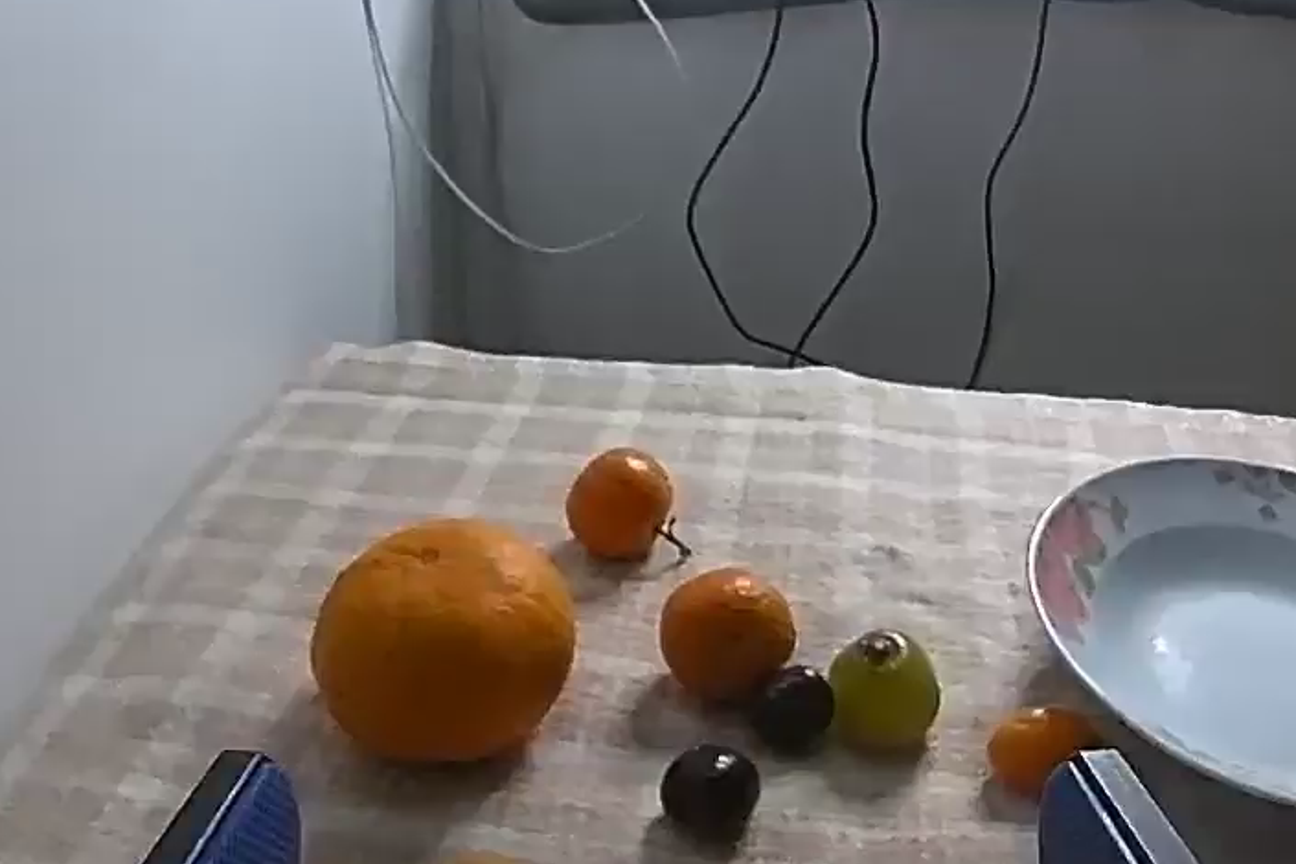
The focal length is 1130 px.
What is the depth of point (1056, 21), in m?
0.655
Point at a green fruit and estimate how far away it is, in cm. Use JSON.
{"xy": [890, 695], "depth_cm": 30.7}
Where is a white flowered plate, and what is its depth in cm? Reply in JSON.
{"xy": [1278, 629], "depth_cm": 34.5}
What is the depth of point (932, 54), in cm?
67.4
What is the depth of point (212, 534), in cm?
40.1
